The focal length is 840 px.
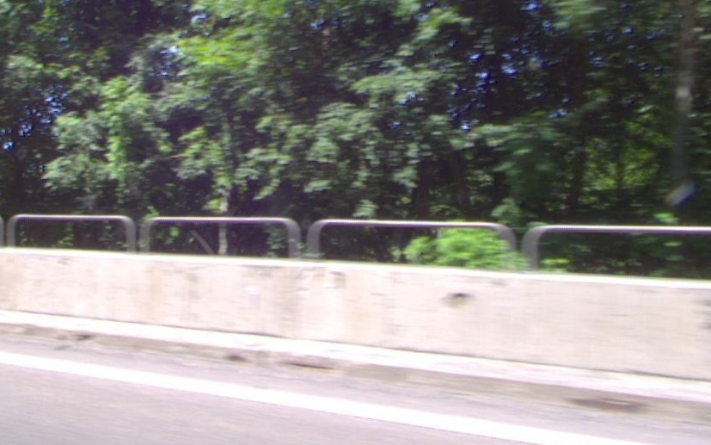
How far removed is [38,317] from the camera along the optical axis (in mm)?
9061

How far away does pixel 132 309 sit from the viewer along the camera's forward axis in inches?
348

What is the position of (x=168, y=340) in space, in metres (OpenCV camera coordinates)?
(-1.78, 1.08, 7.87)

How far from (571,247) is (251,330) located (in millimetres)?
5368

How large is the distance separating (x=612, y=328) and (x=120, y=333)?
4.42 meters

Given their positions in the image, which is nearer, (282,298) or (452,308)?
(452,308)

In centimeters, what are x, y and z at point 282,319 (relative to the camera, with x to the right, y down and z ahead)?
(-72, 90, 816)

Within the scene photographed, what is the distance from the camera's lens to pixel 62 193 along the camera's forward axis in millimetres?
18219

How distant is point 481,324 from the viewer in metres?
7.44

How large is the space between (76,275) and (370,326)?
3.56 meters

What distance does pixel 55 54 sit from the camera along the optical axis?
54.1 ft

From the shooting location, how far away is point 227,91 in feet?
45.2

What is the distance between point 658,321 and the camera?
689 cm

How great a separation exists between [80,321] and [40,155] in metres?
11.6

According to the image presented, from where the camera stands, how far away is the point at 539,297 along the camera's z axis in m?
7.25

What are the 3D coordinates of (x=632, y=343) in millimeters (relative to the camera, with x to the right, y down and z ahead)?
(2079, 889, 6959)

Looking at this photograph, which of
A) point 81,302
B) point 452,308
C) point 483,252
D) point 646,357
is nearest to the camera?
point 646,357

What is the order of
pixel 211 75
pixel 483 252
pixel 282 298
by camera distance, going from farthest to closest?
pixel 211 75, pixel 483 252, pixel 282 298

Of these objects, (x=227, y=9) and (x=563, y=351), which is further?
(x=227, y=9)

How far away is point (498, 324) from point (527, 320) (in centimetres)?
24

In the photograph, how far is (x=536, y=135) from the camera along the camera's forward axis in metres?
12.7

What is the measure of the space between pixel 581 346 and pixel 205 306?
3563 mm

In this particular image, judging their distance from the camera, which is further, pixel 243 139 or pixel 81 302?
pixel 243 139
